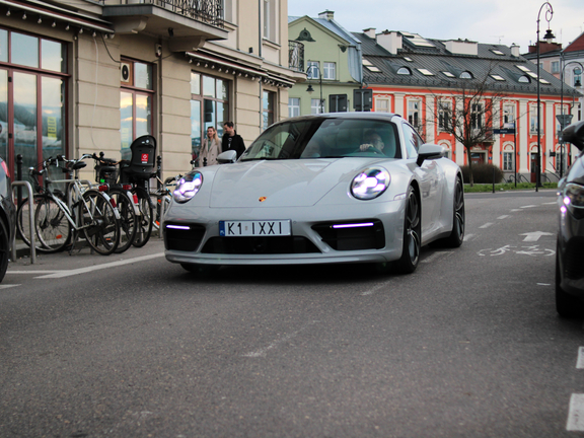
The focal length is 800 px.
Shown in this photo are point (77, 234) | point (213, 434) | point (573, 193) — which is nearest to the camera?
point (213, 434)

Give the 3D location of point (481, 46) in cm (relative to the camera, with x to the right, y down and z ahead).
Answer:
(1784, -1631, 7525)

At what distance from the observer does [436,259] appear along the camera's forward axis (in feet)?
25.6

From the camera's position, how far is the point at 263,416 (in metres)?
2.94

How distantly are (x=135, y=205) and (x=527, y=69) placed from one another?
68.3 m

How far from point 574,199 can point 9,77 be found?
12145 mm

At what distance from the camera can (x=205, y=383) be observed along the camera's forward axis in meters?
3.37

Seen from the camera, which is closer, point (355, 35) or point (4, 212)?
point (4, 212)

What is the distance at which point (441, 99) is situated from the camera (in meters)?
64.1

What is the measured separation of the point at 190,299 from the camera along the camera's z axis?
5499mm

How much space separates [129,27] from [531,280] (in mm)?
12253

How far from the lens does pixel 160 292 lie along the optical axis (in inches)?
232

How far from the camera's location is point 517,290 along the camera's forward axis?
18.8ft

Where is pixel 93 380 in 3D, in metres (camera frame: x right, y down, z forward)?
(-0.86, 0.70, 3.48)

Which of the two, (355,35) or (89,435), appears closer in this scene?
(89,435)

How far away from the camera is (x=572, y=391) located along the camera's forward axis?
319cm

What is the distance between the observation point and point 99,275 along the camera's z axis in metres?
7.19

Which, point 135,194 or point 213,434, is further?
point 135,194

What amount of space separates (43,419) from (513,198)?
24.4 metres

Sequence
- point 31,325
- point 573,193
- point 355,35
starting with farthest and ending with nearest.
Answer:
point 355,35
point 31,325
point 573,193

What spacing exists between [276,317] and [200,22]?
47.6 ft

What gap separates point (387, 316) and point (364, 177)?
1.62 metres

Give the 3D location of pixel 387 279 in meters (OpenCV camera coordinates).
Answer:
(0.76, 0.48, 6.29)
